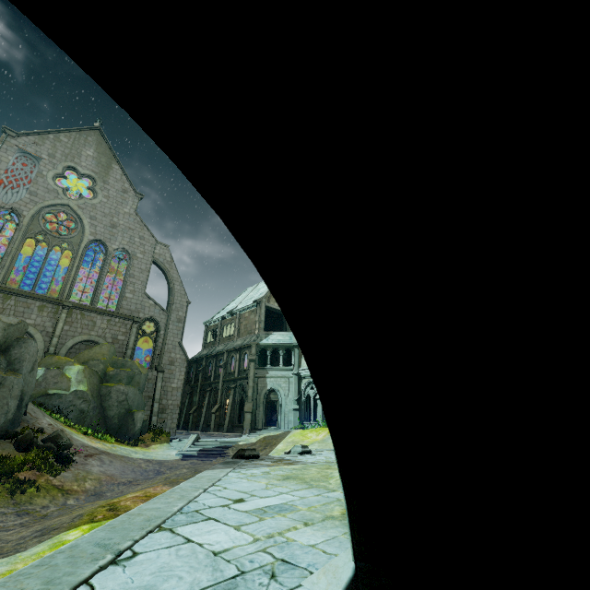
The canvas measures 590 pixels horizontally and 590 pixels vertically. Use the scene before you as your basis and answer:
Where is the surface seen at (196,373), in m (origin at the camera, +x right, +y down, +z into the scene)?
(-13.21, 10.60, 39.69)

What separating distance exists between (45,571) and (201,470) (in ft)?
44.2

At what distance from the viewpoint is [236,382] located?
107ft

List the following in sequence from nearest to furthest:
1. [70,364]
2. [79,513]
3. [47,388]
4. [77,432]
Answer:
[79,513], [77,432], [47,388], [70,364]

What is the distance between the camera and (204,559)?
299 cm

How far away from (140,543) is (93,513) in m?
6.37

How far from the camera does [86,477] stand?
13.3 m

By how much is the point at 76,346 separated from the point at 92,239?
34.3 feet

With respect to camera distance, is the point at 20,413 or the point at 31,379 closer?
the point at 20,413

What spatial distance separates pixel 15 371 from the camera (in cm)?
1453

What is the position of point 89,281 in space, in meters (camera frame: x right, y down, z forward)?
(-30.07, -1.96, 43.25)

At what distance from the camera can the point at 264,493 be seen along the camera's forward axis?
19.0ft

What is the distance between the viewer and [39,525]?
8.01 meters

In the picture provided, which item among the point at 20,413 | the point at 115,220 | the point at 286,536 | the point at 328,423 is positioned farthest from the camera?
the point at 115,220

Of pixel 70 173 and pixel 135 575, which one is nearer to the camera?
pixel 135 575

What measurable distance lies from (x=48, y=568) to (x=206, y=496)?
319 centimetres

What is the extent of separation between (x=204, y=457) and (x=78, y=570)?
19.1 meters

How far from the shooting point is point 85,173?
3005 centimetres

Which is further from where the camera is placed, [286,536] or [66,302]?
[66,302]

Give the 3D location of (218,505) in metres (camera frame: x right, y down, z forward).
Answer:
(-1.27, 3.51, 4.91)

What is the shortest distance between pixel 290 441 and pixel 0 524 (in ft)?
44.6

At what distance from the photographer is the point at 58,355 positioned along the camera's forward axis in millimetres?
24250

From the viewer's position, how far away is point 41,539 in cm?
652
